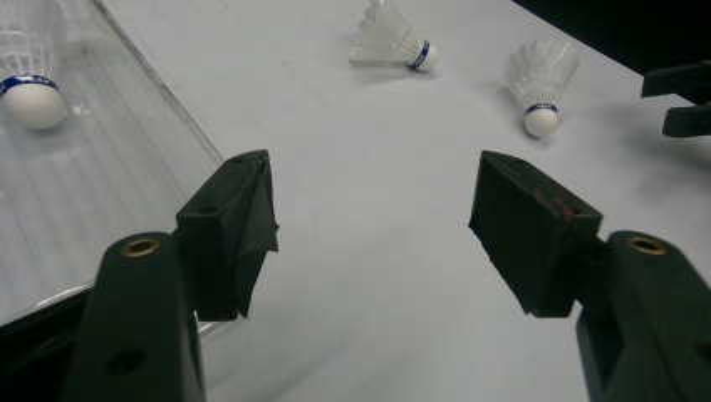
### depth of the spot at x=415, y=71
35.0 centimetres, roughly.

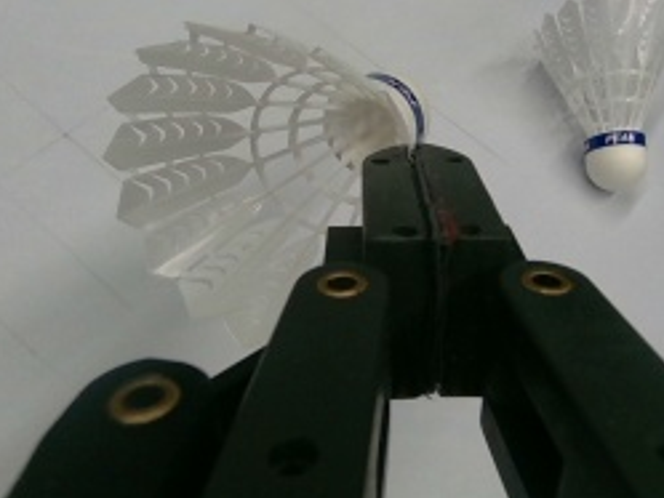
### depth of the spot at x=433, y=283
8.8 centimetres, roughly.

